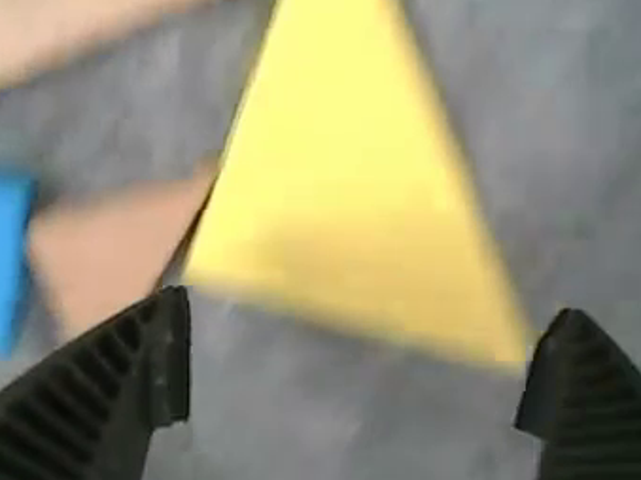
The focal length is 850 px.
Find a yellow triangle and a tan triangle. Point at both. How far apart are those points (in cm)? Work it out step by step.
Yellow triangle: at (343, 222), depth ≈ 15.4 cm
Tan triangle: at (103, 254), depth ≈ 15.3 cm
Gap in the image plane ≈ 4.4 cm
Depth gap = 15.4 − 15.3 = 0.1 cm
Straight-line distance = √(gap in the image plane² + depth gap²) = √(4.4² + 0.1²) = 4.4 cm
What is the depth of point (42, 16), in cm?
13.2
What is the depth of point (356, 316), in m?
0.162
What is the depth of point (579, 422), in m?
0.097
